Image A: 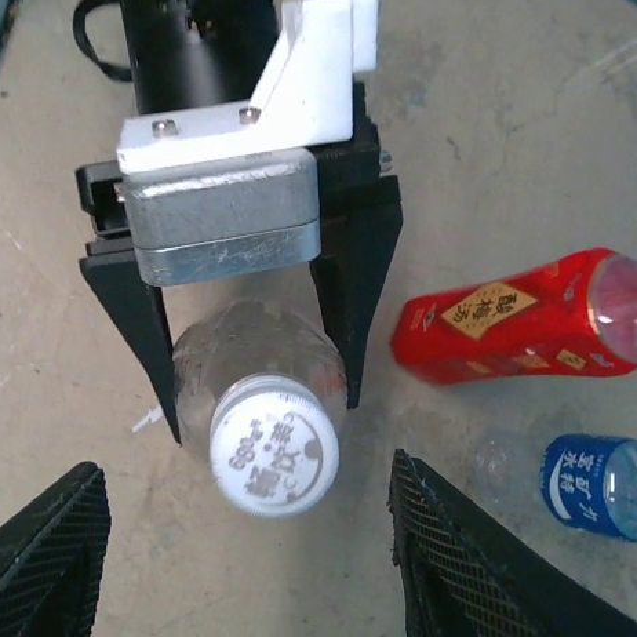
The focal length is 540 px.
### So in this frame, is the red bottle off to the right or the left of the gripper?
Right

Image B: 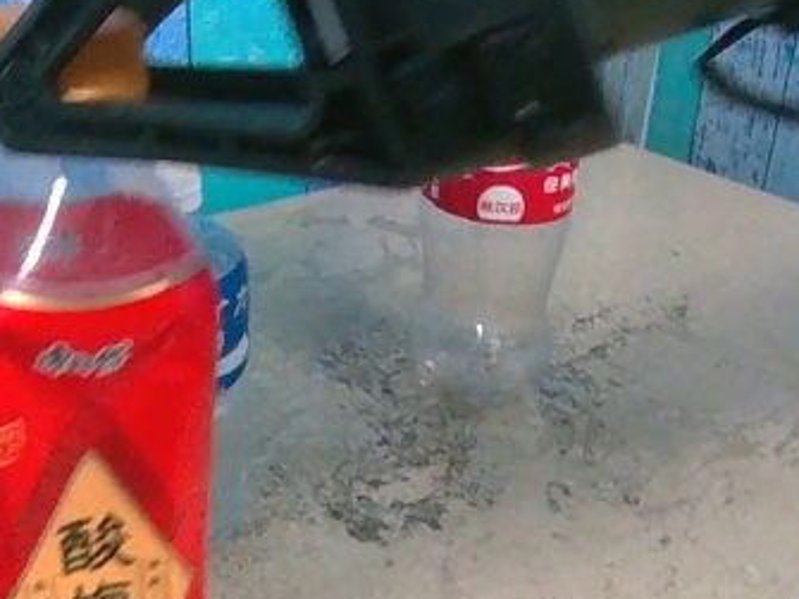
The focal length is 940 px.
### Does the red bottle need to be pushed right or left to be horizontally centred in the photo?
Right

